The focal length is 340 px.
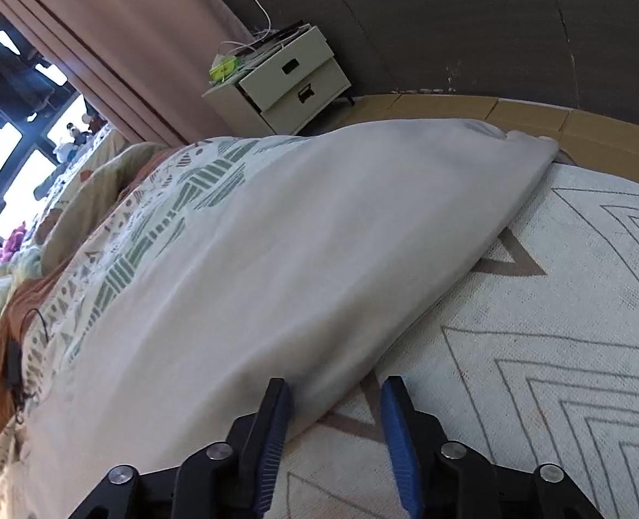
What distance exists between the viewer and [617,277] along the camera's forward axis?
0.08m

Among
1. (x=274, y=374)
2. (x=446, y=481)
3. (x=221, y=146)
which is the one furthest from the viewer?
(x=221, y=146)

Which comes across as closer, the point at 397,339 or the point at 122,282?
the point at 397,339

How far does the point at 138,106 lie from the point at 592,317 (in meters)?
1.52

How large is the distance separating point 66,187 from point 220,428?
160.4 centimetres

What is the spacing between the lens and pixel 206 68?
1.27 m

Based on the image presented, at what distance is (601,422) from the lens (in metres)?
0.06

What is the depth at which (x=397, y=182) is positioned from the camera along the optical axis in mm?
159

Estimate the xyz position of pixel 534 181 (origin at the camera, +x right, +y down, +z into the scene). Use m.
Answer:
(0.092, -0.037, 0.122)

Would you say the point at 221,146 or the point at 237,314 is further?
the point at 221,146

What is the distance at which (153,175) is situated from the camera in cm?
54.9

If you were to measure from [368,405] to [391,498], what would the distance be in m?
0.03

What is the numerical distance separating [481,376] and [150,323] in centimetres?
21.9

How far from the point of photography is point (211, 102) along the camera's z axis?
4.090 feet

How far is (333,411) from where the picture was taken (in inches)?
4.22

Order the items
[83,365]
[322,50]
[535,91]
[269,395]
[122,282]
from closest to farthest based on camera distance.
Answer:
[269,395], [83,365], [122,282], [535,91], [322,50]

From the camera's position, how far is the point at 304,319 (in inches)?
5.10

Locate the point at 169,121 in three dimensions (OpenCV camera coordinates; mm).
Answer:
(-637, -606, 1251)

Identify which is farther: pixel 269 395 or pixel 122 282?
pixel 122 282

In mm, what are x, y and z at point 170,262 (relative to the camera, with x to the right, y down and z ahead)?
(-129, 0, 272)

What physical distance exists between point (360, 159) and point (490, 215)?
0.304ft

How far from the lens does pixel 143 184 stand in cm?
54.4

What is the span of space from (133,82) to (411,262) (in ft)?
4.83
